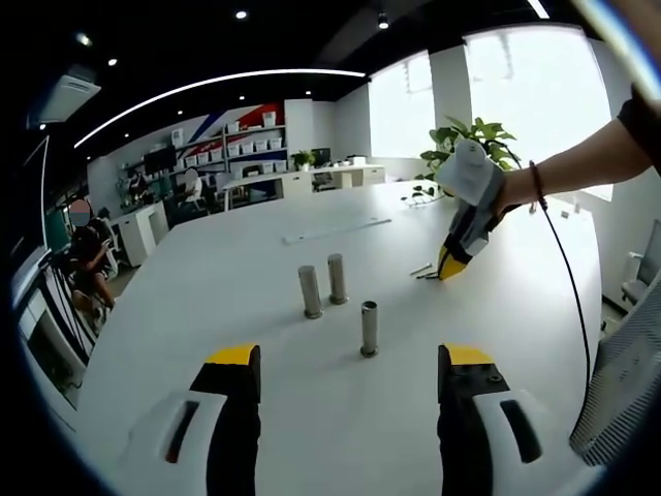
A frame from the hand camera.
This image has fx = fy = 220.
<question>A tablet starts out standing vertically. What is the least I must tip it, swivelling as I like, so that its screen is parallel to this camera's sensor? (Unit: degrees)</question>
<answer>24</answer>
